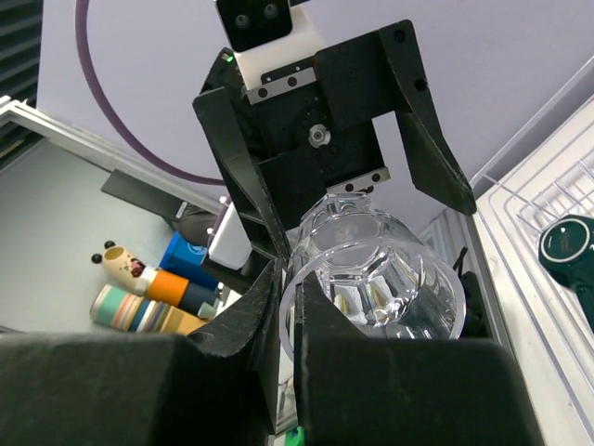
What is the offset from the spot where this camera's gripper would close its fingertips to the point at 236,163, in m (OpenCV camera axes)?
(-0.033, -0.050, 0.055)

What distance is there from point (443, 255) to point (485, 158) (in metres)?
0.209

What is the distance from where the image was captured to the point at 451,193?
0.619ft

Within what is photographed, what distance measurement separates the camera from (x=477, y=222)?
698 millimetres

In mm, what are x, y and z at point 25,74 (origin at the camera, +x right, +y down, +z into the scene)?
(-2137, -1119, 2761)

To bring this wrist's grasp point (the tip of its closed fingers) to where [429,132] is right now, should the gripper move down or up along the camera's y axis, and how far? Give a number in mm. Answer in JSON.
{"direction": "up", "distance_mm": 66}

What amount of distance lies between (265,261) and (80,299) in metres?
2.470

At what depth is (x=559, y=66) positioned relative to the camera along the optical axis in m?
0.583

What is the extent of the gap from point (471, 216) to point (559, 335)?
30.5cm

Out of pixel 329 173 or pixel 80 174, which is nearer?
pixel 329 173

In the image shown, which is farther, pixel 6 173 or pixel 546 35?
pixel 6 173

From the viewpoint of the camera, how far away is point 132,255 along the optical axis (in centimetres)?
262.8

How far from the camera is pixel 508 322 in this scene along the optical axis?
53.7cm

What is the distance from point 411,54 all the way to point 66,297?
2.896 m

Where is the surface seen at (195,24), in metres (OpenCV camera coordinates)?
(-0.180, -0.324, 0.596)

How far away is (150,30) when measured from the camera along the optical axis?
61.1 centimetres

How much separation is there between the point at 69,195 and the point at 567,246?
131.15 inches

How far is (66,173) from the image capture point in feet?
9.798

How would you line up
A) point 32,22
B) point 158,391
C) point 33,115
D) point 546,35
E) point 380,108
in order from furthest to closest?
point 32,22, point 33,115, point 546,35, point 380,108, point 158,391

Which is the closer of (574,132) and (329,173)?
(329,173)

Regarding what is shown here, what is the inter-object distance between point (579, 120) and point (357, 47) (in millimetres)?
547

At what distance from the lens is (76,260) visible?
2.634 meters

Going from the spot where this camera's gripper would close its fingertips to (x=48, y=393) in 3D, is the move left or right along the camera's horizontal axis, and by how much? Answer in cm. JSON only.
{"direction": "left", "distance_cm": 1.7}

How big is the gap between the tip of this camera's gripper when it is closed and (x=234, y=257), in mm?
379

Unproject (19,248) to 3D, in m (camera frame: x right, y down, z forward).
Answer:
(-2.013, 0.194, 2.549)

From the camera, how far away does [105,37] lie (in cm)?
63.0

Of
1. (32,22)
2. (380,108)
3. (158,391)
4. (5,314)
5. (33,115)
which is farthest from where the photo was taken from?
(32,22)
